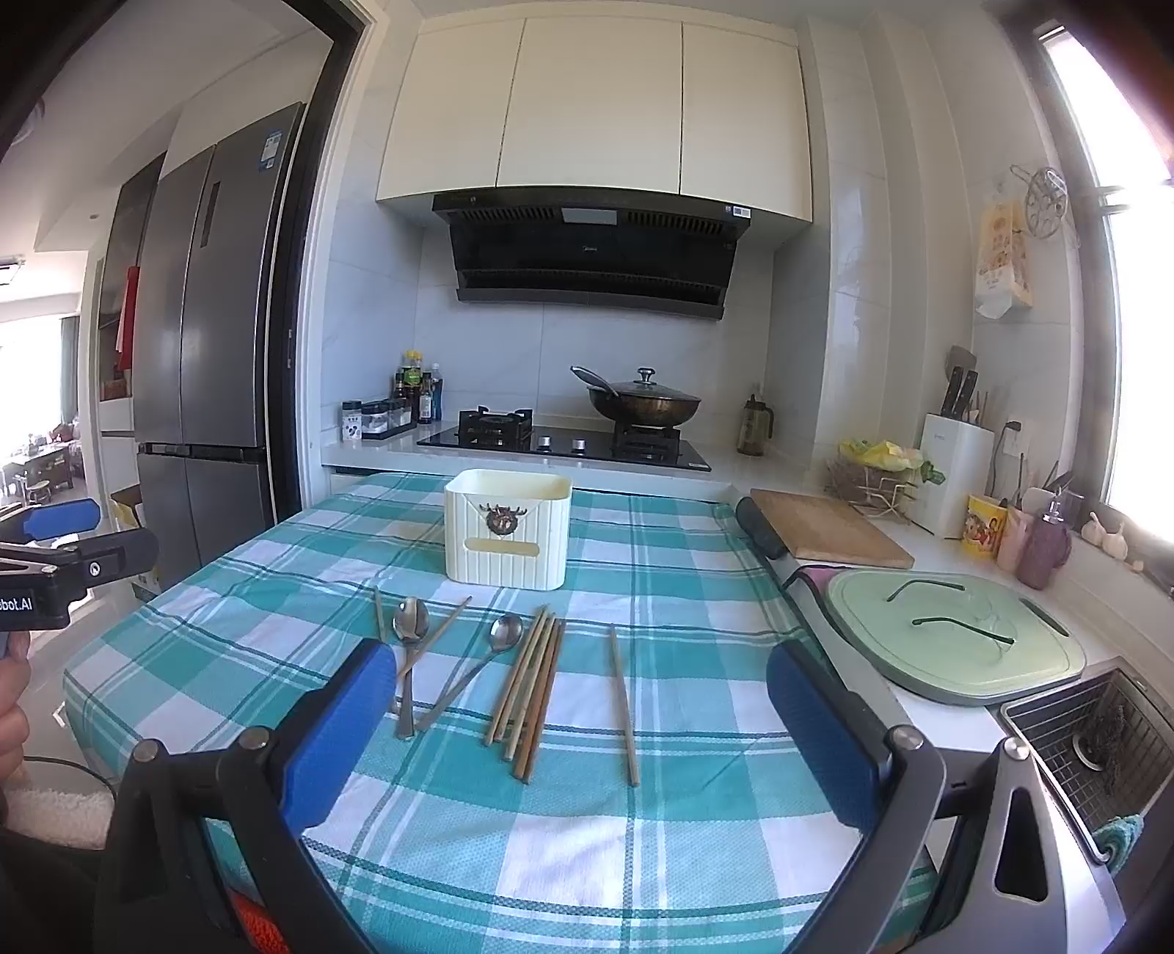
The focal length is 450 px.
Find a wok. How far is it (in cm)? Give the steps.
Pixel: (642, 402)
Opposite edges: (589, 396), (699, 398)
Size in pixels = sqrt((699 - 589)**2 + (398 - 396)**2) = 110 px
Physical size ~ 29.7 cm
Depth = focal length * physical size / size in pixels = 450 * 29.7 / 110 = 121.5 cm
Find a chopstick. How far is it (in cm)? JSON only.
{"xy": [629, 740], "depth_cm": 33.7}
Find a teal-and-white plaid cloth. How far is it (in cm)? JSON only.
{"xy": [450, 856], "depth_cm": 21.5}
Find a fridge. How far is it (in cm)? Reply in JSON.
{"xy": [205, 419], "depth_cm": 99.2}
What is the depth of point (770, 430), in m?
1.329
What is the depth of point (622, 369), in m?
1.478
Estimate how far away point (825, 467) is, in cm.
102.3
